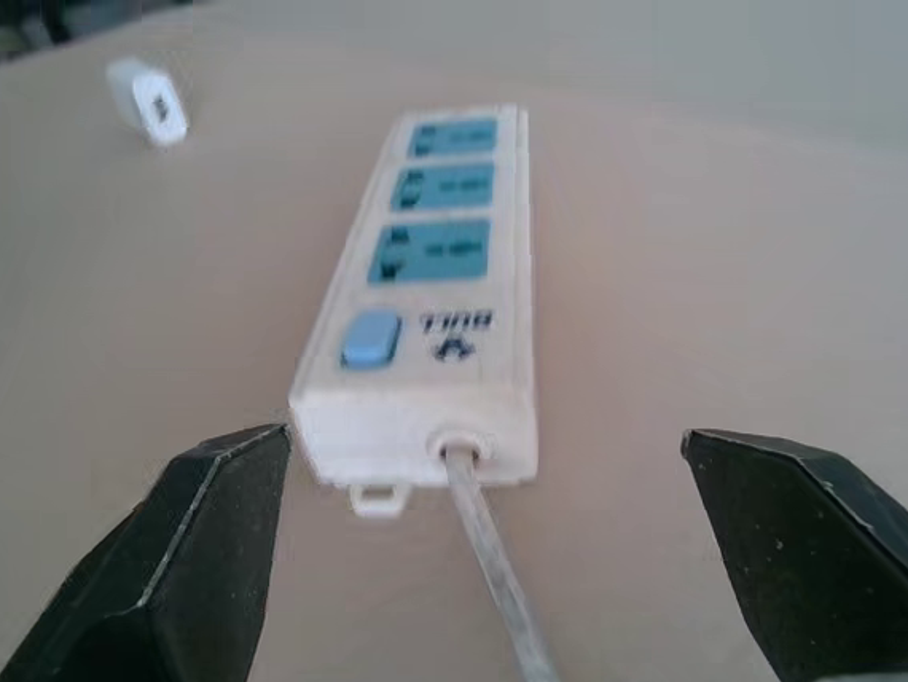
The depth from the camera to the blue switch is six inches.
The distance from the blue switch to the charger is eleven inches.
